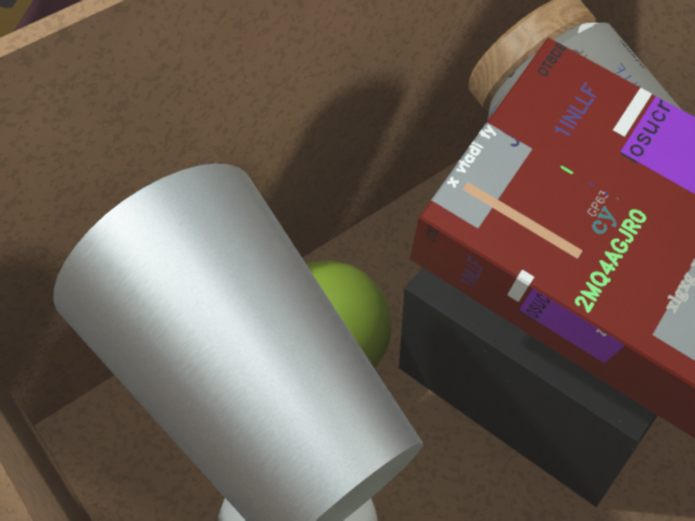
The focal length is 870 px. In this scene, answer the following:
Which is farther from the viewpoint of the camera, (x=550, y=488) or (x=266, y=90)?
(x=550, y=488)

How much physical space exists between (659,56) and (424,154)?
5.62 inches

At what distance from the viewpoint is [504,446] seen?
44.1cm

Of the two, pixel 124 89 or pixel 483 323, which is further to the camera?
pixel 483 323

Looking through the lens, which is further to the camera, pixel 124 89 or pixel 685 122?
pixel 124 89

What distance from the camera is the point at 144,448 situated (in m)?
0.44

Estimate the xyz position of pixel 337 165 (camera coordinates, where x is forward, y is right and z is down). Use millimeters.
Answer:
(467, -6, -51)

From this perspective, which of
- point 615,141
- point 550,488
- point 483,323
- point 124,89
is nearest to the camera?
point 615,141

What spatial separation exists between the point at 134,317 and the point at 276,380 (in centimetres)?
4.9

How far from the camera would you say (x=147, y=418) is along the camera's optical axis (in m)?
0.45

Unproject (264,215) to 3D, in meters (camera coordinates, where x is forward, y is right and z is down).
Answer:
(0.291, -0.028, -0.015)

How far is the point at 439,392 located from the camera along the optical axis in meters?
0.45

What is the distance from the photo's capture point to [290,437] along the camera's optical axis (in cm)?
25.2

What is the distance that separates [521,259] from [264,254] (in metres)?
0.09

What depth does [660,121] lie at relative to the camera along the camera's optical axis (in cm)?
30.7

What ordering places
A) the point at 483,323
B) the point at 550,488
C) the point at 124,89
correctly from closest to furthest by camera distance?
the point at 124,89, the point at 483,323, the point at 550,488

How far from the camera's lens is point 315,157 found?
44.9cm

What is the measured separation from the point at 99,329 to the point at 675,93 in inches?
14.21

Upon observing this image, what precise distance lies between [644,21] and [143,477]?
36.3cm

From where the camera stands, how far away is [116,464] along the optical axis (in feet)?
1.44

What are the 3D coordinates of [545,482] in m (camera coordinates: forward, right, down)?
(0.430, 0.098, 0.110)

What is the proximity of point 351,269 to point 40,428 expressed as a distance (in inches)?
7.17

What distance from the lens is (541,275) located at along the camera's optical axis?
0.28 meters
